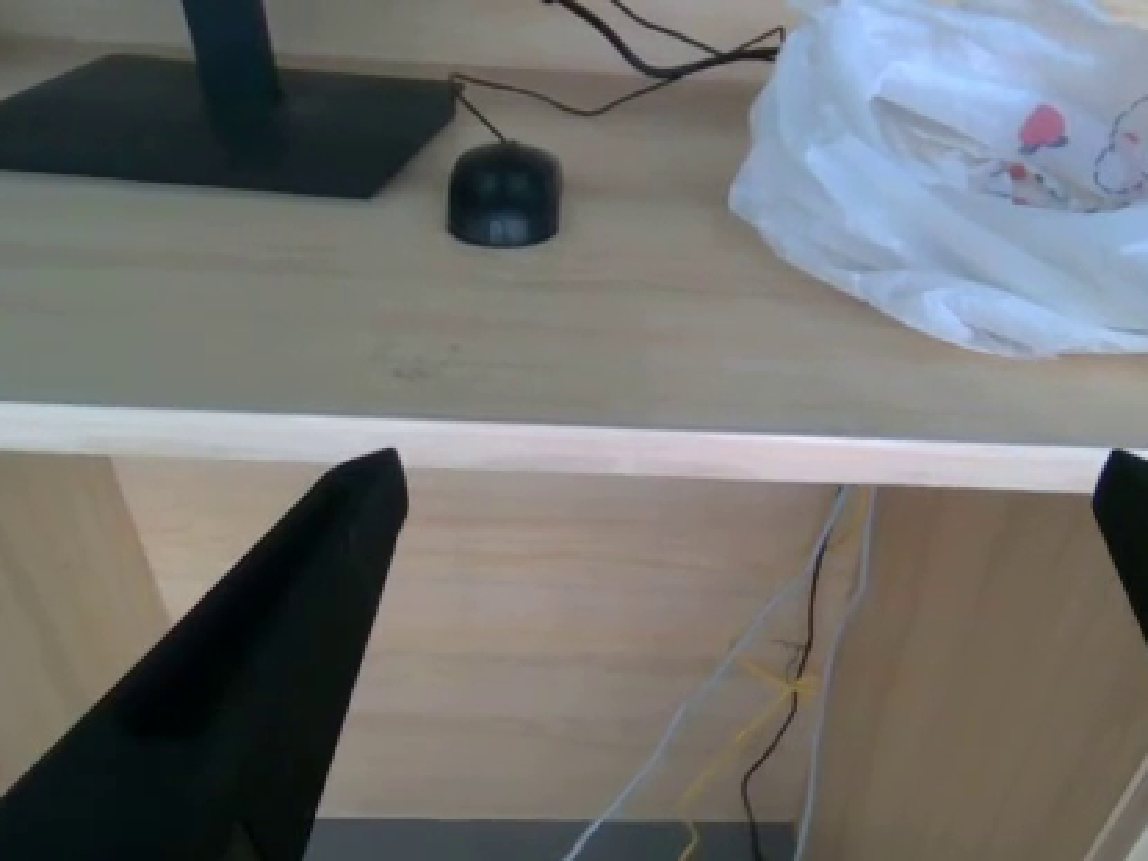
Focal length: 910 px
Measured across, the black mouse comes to 2 in.
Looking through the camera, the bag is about 21 in away.
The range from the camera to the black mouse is 17 in.
